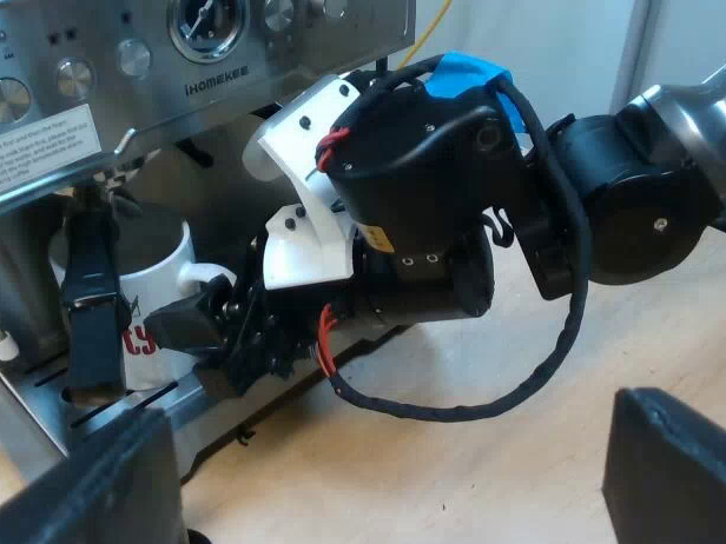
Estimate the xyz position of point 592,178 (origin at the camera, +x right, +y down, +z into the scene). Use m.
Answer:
(0.094, -0.038, 0.295)

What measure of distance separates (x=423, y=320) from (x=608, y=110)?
45.31 inches

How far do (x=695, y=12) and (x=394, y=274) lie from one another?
41.34 inches

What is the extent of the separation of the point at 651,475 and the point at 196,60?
31.0 centimetres

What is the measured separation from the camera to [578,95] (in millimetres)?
1395

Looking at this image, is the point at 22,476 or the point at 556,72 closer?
the point at 22,476

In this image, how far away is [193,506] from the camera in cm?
45.5

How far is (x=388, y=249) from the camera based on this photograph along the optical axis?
308mm

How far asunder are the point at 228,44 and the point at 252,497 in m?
0.277

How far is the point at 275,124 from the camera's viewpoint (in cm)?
33.4

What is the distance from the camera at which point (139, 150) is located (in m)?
0.354

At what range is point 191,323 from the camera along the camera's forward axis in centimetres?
37.0

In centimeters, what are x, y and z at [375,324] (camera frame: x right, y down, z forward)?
(0.6, 2.6, 35.3)

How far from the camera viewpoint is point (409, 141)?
0.896 feet

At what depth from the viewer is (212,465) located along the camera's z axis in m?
0.479

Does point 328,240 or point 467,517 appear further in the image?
point 467,517

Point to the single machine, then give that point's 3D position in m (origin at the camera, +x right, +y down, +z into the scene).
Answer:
(253, 73), at (-0.058, -0.105, 0.384)

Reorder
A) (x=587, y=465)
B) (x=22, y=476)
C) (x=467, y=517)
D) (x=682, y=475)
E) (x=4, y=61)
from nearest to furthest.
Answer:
(x=682, y=475), (x=4, y=61), (x=22, y=476), (x=467, y=517), (x=587, y=465)
